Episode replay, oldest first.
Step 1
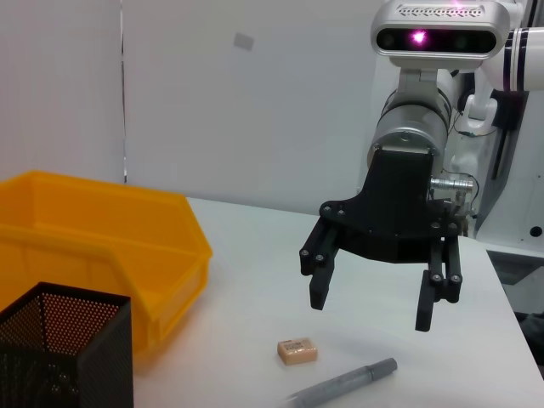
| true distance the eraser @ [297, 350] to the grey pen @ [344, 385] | 56mm. |
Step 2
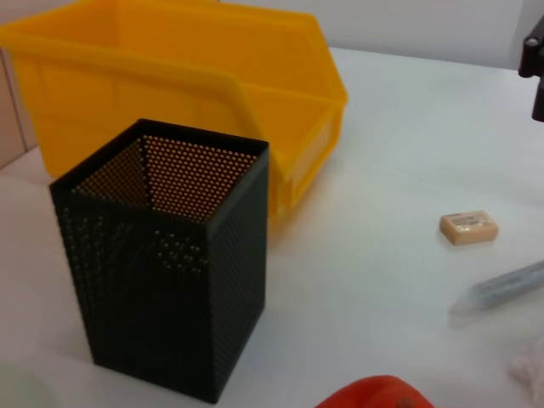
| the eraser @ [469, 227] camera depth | 358mm. |
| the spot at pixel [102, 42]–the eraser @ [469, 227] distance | 329mm. |
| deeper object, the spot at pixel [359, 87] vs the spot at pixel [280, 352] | The spot at pixel [359, 87]. |
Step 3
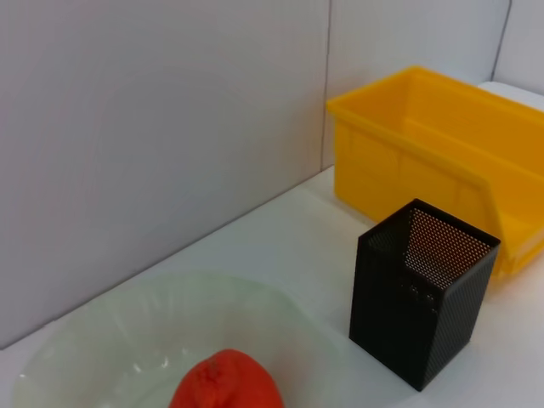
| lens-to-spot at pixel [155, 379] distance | 408mm. |
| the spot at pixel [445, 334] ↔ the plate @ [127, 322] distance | 241mm. |
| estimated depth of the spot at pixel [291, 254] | 520mm. |
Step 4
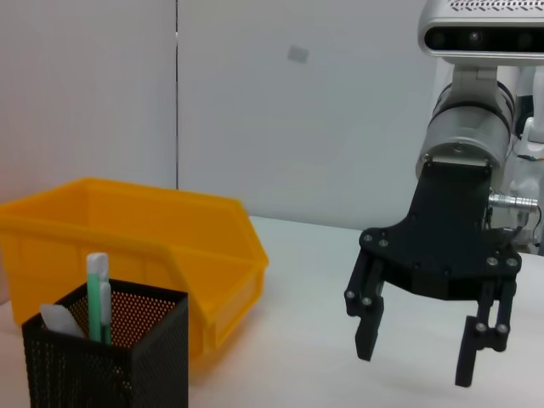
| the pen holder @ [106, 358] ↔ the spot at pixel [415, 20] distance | 648mm. |
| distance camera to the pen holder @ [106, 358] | 283mm. |
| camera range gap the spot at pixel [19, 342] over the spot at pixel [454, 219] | 140mm. |
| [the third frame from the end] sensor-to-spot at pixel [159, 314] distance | 230mm. |
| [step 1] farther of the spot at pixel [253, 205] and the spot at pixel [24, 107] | The spot at pixel [253, 205]. |
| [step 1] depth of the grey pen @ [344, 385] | 446mm. |
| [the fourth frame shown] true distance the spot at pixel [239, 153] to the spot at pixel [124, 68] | 235mm. |
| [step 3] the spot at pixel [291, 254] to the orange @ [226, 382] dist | 209mm. |
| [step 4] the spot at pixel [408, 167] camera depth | 796mm. |
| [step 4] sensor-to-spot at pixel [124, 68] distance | 703mm. |
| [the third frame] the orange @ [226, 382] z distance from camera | 328mm. |
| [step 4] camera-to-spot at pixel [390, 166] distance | 802mm. |
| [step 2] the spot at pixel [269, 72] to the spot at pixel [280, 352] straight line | 236mm. |
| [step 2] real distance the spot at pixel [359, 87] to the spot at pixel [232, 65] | 218mm. |
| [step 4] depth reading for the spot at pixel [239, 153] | 859mm. |
